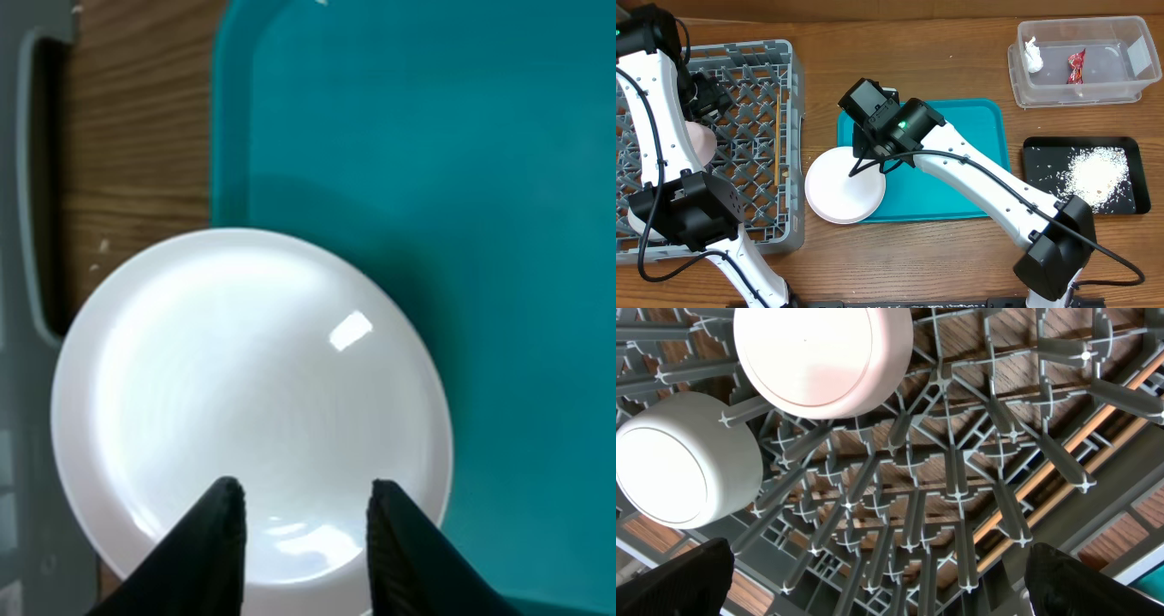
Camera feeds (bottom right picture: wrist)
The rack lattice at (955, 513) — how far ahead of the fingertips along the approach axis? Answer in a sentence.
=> Only counting the approach direction, the rack lattice at (955, 513) is forward of the fingertip plane by 6.4 in.
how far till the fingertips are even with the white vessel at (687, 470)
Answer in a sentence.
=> Along the gripper's pointing direction, the white vessel at (687, 470) lies ahead of the fingertips by 4.8 in.
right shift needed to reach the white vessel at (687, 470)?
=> Nope.
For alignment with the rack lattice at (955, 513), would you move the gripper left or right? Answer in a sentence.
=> Relative to the gripper, the rack lattice at (955, 513) is on the right.
